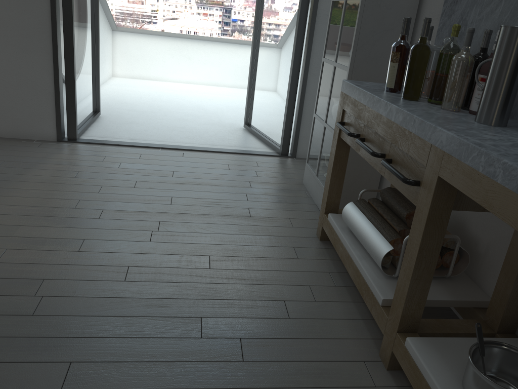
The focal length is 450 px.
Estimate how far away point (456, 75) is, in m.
1.764
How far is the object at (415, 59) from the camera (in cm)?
196.9
